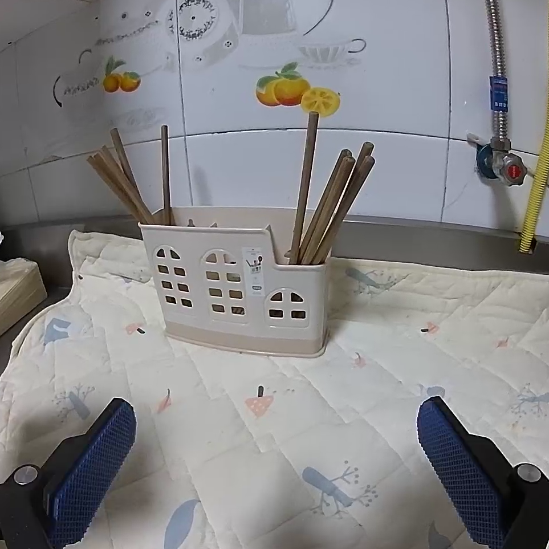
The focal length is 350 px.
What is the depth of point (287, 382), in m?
0.34
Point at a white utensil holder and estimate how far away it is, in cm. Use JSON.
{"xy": [225, 299], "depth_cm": 35.4}
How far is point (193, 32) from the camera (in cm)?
33.4
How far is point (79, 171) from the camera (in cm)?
46.7
